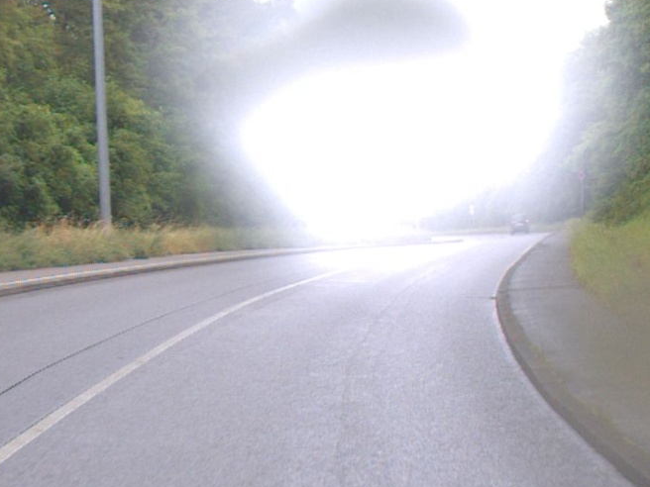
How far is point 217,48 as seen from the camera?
255ft

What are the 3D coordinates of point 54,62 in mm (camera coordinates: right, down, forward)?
(-9258, -5892, 54003)

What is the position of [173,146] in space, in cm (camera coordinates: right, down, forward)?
(-604, -369, 6373)

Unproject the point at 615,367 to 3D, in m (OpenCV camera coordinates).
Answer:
(2.51, 1.02, 14.12)

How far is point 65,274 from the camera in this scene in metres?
30.1

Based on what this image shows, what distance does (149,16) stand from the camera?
78.0 metres

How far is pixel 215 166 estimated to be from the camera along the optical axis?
222 ft

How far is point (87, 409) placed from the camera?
11813 mm

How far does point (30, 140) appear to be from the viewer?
1789 inches

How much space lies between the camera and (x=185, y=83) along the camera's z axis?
7336 cm

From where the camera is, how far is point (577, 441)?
34.8ft

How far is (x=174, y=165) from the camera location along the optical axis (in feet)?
207
